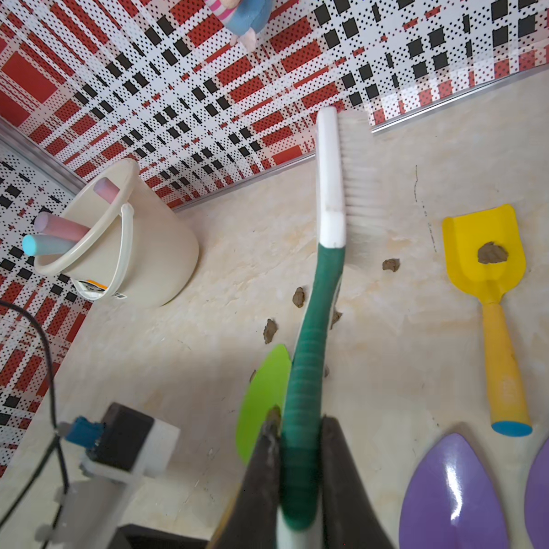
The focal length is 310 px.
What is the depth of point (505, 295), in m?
0.29
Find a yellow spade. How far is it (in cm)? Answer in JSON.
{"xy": [481, 237], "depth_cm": 32.0}
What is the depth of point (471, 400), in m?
0.27
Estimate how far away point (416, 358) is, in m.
0.31
